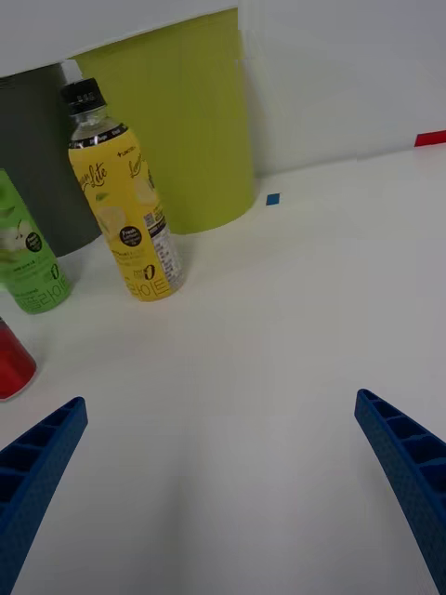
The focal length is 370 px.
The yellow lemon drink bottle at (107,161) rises twenty centimetres from the table.
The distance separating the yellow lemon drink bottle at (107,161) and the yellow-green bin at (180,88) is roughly fifteen centimetres.
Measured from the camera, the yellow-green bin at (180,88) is thirty-nine centimetres away.
